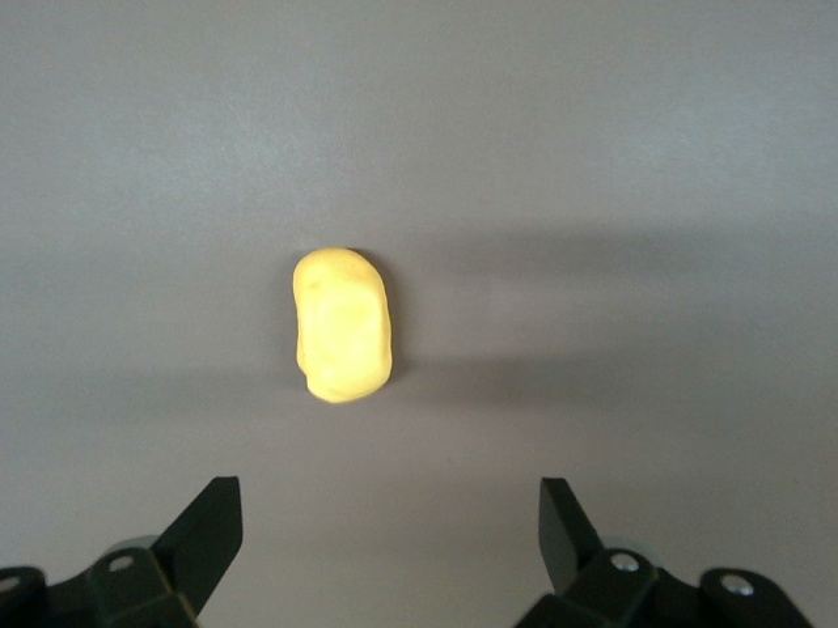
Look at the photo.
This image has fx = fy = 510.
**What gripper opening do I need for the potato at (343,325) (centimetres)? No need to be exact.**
5cm.

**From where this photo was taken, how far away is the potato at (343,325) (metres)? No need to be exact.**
0.27m.

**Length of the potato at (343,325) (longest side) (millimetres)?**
86mm.

